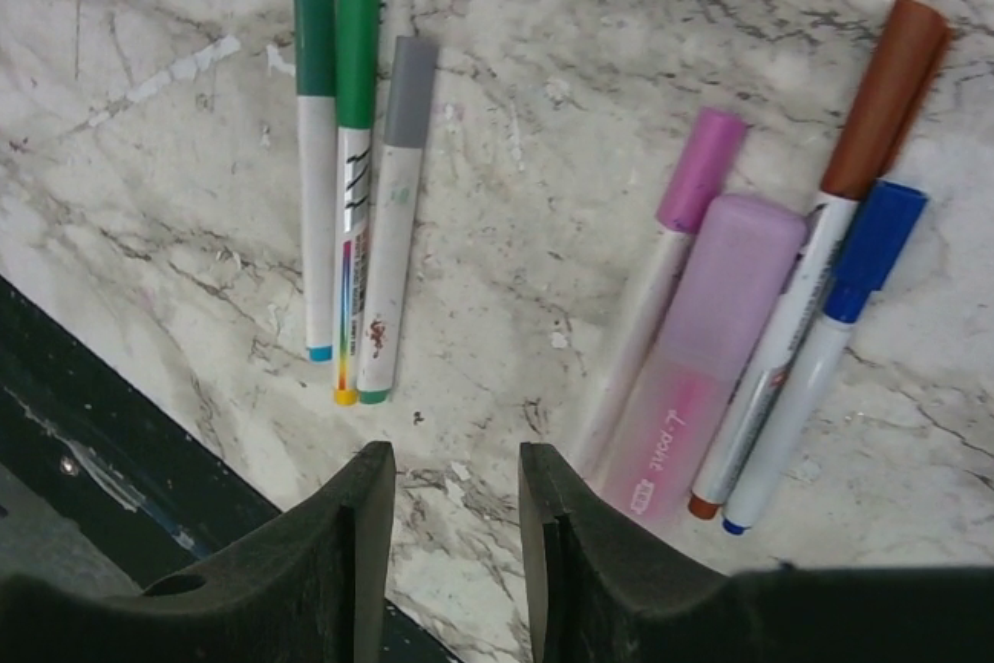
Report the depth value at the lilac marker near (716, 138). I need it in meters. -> 0.163 m
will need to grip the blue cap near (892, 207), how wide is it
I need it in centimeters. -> 1.2 cm
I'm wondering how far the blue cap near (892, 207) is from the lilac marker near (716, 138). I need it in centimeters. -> 4.3 cm
